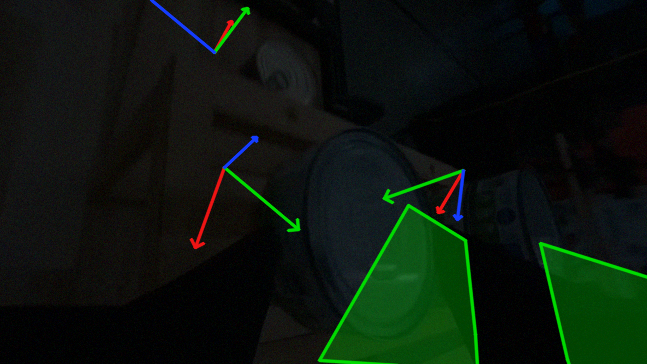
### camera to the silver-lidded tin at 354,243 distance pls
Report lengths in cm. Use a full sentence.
From where the picture was taken, the silver-lidded tin at 354,243 is about 11.2 centimeters away.

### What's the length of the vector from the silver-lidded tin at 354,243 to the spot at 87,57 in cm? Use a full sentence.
The estimated distance from the spot at 87,57 to the silver-lidded tin at 354,243 is 27.6 centimeters.

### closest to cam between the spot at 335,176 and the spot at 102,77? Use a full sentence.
Comparing the spot at 335,176 with the spot at 102,77, the nearer to the camera is the spot at 335,176.

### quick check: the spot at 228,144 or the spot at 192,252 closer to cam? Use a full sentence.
Between the spot at 228,144 and the spot at 192,252, the one more in the foreground is the spot at 192,252.

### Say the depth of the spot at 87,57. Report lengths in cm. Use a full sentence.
In camera coordinates, the spot at 87,57 has a depth of 25.9 centimeters.

